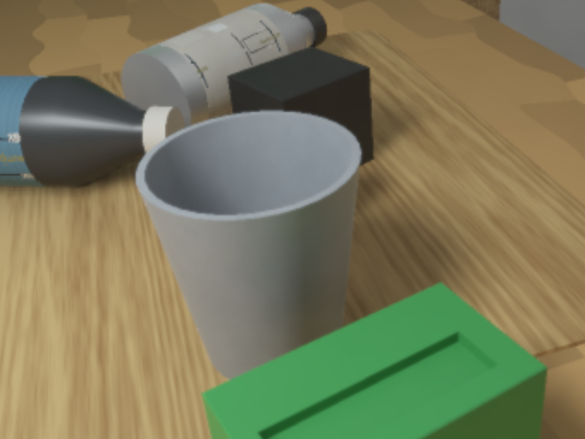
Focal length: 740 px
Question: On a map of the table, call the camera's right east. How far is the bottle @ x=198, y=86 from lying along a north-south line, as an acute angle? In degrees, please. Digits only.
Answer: 43

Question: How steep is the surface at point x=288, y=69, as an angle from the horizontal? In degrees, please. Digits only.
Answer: 0

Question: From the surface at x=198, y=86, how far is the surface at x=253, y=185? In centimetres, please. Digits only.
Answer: 15

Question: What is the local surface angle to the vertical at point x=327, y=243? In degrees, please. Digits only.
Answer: 8

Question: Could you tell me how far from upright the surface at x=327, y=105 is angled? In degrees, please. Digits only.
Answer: 0

